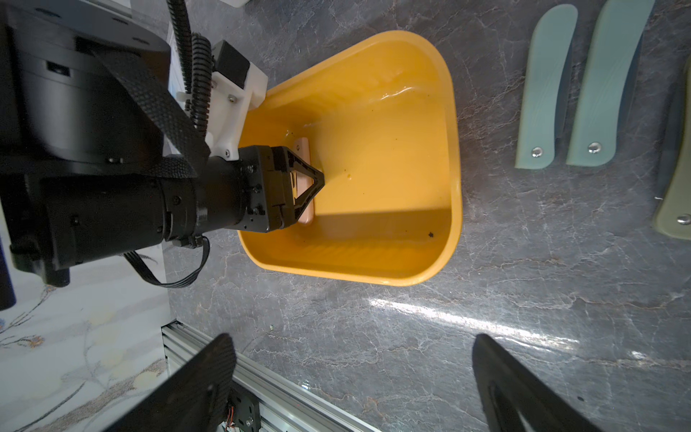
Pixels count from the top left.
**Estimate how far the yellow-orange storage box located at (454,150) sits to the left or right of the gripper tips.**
right 61 millimeters

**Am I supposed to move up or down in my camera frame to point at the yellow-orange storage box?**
up

